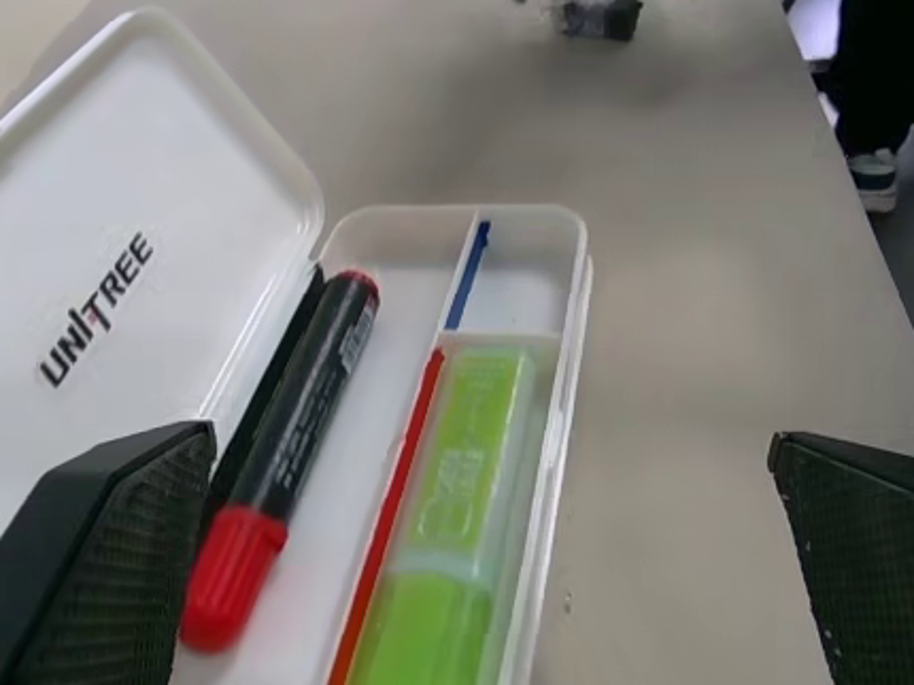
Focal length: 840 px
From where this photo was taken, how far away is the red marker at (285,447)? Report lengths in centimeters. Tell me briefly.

About 22.6 cm.

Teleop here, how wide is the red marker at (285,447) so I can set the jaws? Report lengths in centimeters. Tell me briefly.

Maybe 1.6 cm.

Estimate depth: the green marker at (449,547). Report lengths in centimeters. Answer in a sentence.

The camera is 19.7 cm from the green marker at (449,547).

